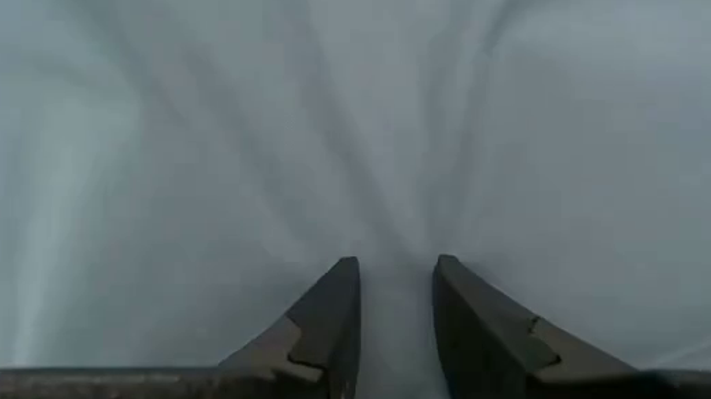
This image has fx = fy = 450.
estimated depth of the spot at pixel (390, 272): 11.3 centimetres
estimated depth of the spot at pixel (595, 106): 11.4 centimetres
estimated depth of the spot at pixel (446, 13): 11.5 centimetres
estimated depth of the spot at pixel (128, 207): 11.4 centimetres
